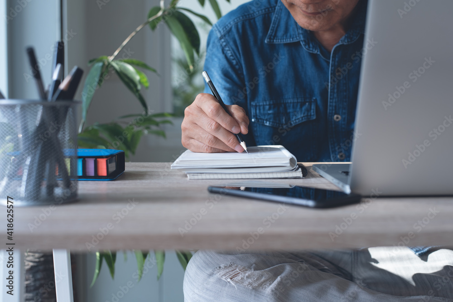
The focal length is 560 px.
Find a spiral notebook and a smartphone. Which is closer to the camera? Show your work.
Spiral notebook: pixel (240, 164), depth ≈ 75.4 cm
Smartphone: pixel (291, 195), depth ≈ 62.0 cm
Compare the depths: 62.0 < 75.4
Closer to the camera: smartphone
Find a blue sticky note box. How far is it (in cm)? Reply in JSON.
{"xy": [99, 164], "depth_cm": 74.0}
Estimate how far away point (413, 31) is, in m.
0.571
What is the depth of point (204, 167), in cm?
75.6
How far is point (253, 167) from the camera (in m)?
0.759
